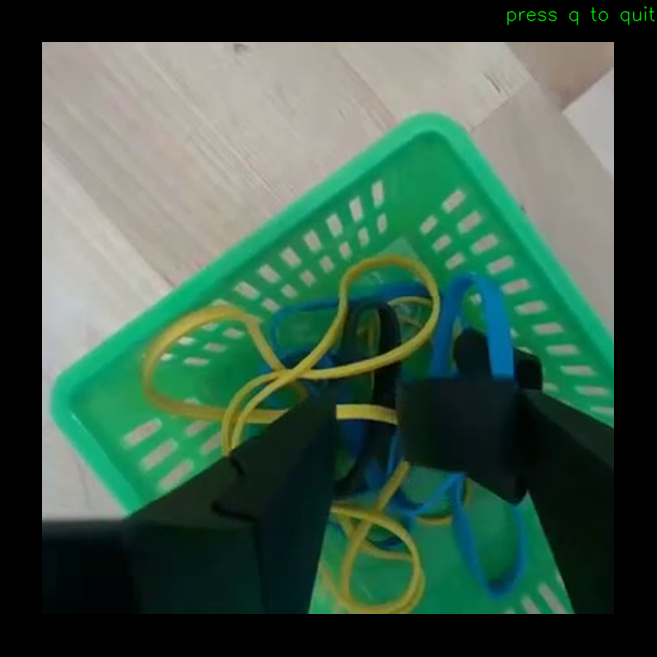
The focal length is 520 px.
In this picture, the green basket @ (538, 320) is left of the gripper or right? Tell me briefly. Going by the photo, right.
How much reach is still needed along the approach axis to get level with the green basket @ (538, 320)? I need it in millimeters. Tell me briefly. 34 mm or so.
